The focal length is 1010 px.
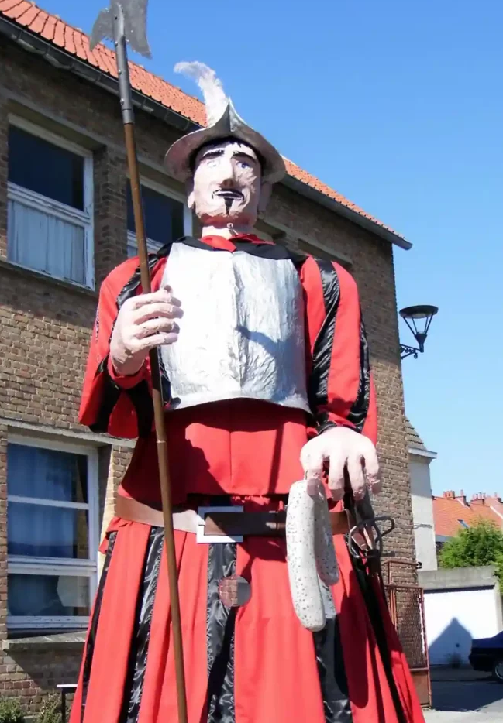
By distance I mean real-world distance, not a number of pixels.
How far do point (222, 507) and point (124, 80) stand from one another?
1.14 m

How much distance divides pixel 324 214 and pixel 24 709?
826cm

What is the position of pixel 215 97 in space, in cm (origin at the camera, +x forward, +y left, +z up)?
(330, 12, 87)

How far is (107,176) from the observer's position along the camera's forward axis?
1094 centimetres

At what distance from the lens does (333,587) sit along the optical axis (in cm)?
274

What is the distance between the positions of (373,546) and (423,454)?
81.2ft

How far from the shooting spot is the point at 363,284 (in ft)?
49.6

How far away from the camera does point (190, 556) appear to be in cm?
271

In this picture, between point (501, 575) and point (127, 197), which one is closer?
point (127, 197)

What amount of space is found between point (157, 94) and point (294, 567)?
11.7 meters

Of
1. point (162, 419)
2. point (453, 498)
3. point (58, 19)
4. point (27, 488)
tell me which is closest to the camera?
point (162, 419)

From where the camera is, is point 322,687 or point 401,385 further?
point 401,385

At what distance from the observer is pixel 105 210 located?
35.6 ft

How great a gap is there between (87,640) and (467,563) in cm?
3439

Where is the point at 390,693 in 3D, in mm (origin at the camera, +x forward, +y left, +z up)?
(2678, -367, -881)

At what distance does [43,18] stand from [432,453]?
18.2 meters

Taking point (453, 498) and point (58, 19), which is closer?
point (58, 19)

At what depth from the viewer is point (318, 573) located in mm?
2470

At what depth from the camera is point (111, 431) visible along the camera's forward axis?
297 cm

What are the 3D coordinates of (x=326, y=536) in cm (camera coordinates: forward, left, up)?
(248, -18, -43)

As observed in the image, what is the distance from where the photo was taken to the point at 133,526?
283 centimetres

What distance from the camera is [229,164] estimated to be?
323 cm

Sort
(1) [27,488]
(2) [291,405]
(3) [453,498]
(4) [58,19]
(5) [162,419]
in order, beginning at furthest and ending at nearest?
(3) [453,498] → (4) [58,19] → (1) [27,488] → (2) [291,405] → (5) [162,419]
